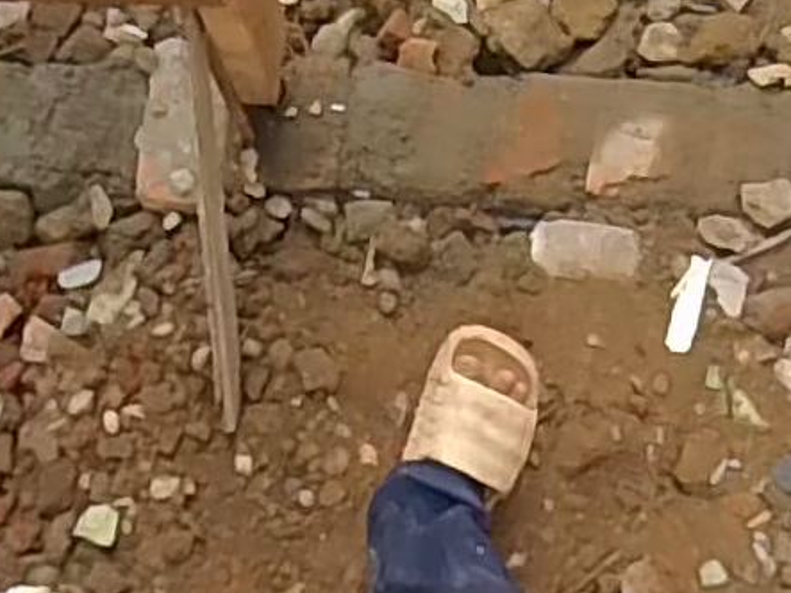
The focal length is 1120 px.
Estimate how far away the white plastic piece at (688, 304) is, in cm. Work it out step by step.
Edges: (697, 255), (677, 353)
Real size ≈ 12.4 cm
Apparent size = √((697 - 677)² + (353 - 255)²) = 100 px
Distance = focal length · real size / apparent size = 1120 · 12.4 / 100 = 138.9 cm
